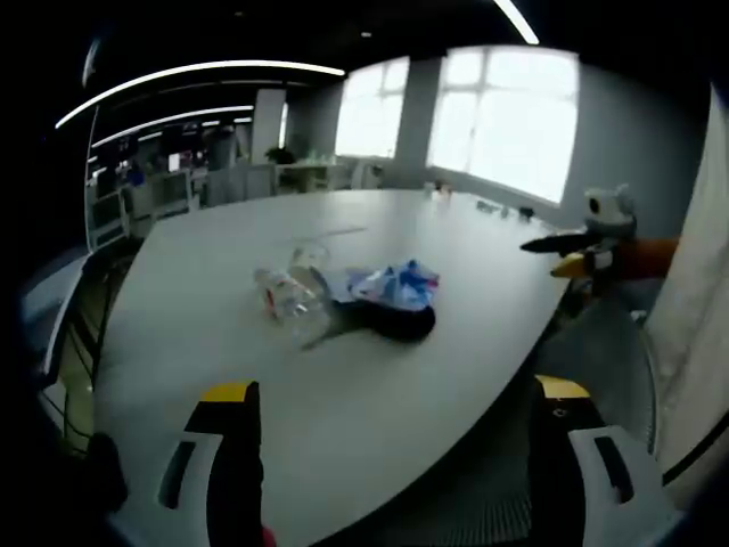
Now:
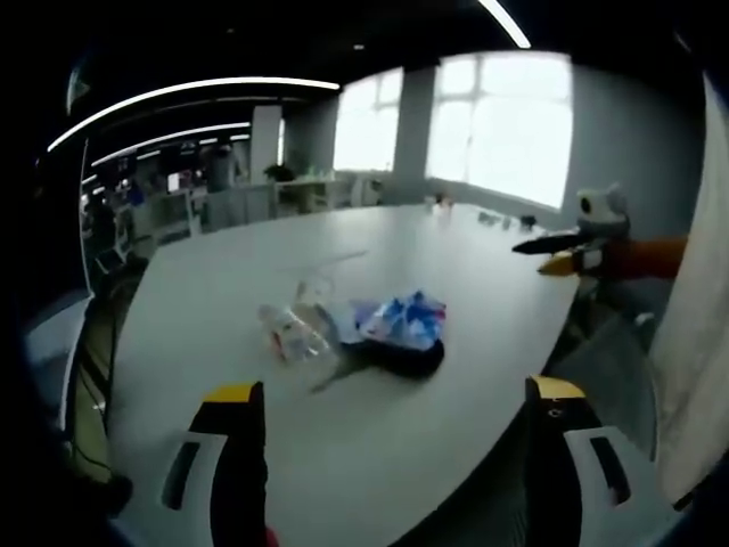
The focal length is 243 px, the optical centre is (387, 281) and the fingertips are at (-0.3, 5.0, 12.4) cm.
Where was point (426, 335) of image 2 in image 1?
[418, 300]
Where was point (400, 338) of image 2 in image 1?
[392, 300]
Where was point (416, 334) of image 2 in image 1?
[408, 298]
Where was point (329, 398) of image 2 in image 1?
[321, 356]
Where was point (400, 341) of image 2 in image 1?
[392, 302]
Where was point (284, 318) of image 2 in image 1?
[278, 277]
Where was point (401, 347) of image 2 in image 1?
[393, 308]
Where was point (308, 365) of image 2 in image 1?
[299, 322]
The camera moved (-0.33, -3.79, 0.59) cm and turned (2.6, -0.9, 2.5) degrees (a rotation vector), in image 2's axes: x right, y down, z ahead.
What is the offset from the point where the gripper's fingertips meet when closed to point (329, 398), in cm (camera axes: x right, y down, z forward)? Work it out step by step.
In image 1: (321, 356)
Lens distortion: too large to triangulate
Depth ≈ 28.1 cm
Right of the camera ≈ -7.5 cm
Down from the camera ≈ 15.1 cm
Offset = (right, down, depth) − fingertips = (-7.5, 15.1, 28.1) − (-0.3, 5.0, 12.4) = (-7.2, 10.1, 15.7) cm
Between the fingers? no
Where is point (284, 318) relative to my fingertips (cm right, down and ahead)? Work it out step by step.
In image 1: (278, 277)
Lens distortion: too large to triangulate
Depth ≈ 33.2 cm
Right of the camera ≈ -15.3 cm
Down from the camera ≈ 5.5 cm
Offset = (right, down, depth) − fingertips = (-15.3, 5.5, 33.2) − (-0.3, 5.0, 12.4) = (-15.0, 0.5, 20.8) cm
Between the fingers? no
